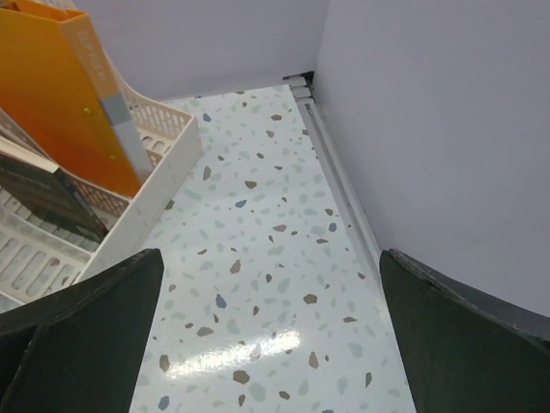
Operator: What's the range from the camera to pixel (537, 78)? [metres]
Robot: The camera is 0.291 m from pixel (537, 78).
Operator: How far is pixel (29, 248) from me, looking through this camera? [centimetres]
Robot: Roughly 53.0 cm from the viewpoint.
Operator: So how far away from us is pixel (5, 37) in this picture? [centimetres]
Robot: I'd estimate 33.1 cm.
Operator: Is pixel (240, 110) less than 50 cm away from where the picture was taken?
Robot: no
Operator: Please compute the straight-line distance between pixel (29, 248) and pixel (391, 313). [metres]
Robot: Roughly 0.554 m in a straight line.
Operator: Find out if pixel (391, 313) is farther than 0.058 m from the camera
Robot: yes
